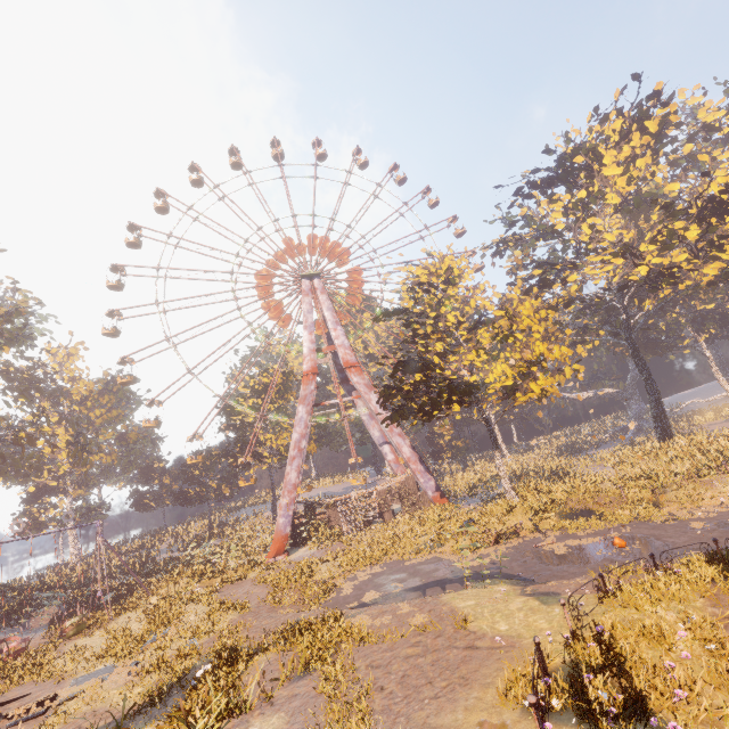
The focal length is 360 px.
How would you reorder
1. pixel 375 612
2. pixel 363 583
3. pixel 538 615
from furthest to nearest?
pixel 363 583
pixel 375 612
pixel 538 615

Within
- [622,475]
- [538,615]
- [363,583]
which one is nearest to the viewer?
[538,615]

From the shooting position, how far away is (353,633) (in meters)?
12.2

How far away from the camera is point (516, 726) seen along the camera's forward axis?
7.01 m

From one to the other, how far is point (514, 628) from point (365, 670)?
14.5 ft

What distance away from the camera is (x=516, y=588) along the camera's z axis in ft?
46.3

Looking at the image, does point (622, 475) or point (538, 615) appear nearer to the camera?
point (538, 615)

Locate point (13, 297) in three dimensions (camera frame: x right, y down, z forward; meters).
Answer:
(-33.32, -6.32, 34.56)

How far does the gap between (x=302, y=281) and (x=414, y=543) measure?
94.1 feet

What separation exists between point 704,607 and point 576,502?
15.2m

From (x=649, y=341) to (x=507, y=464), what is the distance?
2484 centimetres

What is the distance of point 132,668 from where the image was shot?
13.6 meters

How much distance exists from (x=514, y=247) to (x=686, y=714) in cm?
3754

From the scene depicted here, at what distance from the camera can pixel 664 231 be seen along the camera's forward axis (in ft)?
92.3

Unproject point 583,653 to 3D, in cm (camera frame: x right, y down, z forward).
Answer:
(504, 663, 838)

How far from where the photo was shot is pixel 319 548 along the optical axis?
1144 inches

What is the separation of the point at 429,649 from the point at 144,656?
39.5 feet

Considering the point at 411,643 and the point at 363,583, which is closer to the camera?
the point at 411,643

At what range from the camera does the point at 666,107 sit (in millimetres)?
29359

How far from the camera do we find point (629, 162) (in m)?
32.2

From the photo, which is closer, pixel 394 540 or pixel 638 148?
pixel 394 540

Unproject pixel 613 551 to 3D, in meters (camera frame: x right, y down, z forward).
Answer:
(10.85, 8.17, 15.89)

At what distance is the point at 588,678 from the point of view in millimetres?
7371
